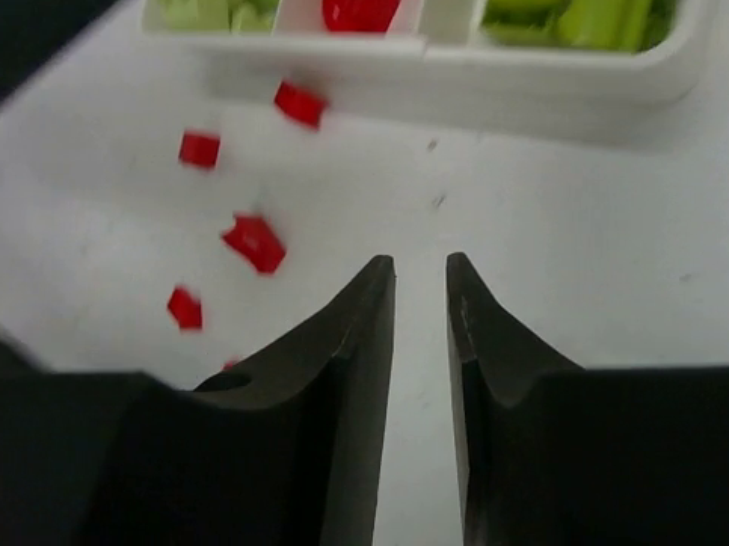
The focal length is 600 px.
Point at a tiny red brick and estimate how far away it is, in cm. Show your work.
Position in the image: (201, 147)
Edge pixels: (182, 146), (217, 153)
Size in the image = sqrt((217 - 182)**2 + (153 - 146)**2) = 36 px
Real size ~ 2.1 cm
Depth = focal length * real size / size in the image = 600 * 2.1 / 36 = 35.0 cm
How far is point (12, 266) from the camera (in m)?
0.486
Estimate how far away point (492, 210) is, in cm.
25.3
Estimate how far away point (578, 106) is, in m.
0.239
